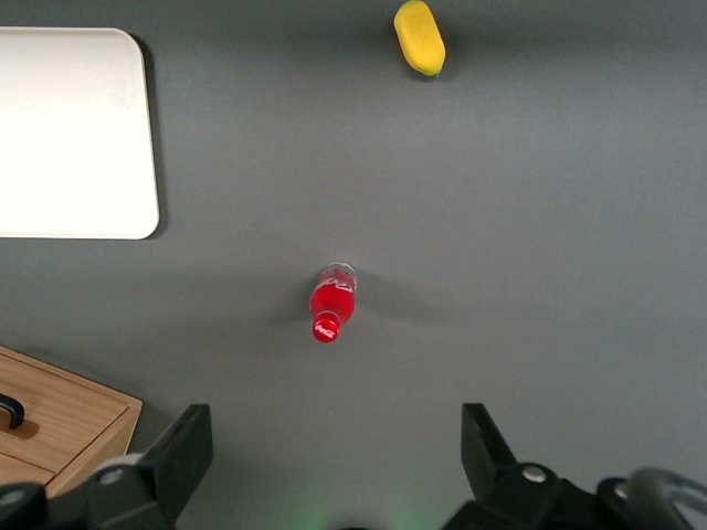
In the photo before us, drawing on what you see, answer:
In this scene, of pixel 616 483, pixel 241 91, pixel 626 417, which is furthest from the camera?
pixel 626 417

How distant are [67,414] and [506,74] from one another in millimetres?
737

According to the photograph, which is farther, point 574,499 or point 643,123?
point 643,123

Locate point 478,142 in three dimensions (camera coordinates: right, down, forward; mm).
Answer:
(158, -161, 558)

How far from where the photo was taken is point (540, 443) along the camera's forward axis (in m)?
0.663

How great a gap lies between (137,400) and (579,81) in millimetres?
771

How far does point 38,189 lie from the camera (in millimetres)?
579

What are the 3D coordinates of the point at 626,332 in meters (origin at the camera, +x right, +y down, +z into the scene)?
(0.393, 0.099, 0.618)

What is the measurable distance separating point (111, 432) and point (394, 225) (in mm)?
480

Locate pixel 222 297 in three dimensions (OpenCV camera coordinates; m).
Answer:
(-0.196, 0.046, 0.613)

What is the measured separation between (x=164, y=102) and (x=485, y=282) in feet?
1.628

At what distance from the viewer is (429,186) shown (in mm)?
572

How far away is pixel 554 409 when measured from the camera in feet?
2.128

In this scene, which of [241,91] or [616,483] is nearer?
[616,483]

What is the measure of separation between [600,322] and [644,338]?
0.239ft

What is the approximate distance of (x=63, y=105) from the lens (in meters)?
0.552

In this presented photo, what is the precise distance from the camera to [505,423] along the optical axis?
2.150 ft

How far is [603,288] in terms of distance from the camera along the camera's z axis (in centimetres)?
60.2

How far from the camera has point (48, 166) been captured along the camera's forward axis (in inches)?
22.49

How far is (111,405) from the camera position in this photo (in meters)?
0.618

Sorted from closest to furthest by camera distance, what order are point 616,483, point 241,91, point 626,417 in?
1. point 616,483
2. point 241,91
3. point 626,417

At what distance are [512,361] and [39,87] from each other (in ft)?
2.453
